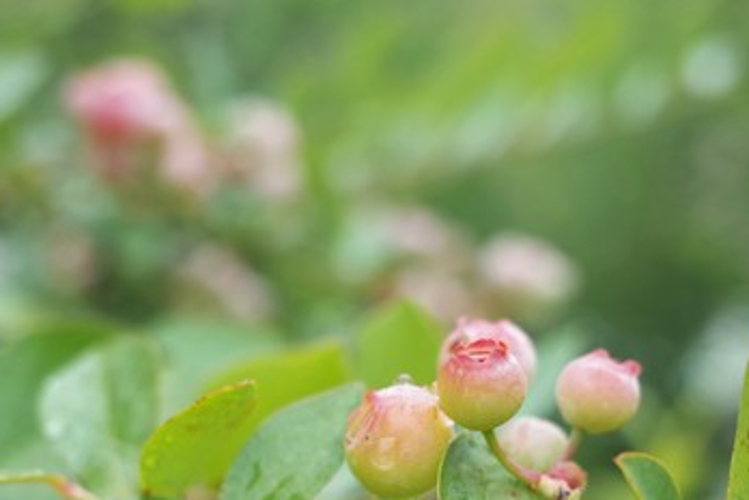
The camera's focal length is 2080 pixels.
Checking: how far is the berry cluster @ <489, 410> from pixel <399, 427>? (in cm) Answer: 0.8 cm
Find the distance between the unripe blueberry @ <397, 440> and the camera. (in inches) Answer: 7.1 in
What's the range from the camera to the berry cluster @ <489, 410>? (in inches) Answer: 7.0 in
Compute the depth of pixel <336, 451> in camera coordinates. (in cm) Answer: 18.7 cm
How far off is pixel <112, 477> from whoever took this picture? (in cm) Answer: 20.9 cm
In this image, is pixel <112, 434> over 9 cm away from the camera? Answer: yes
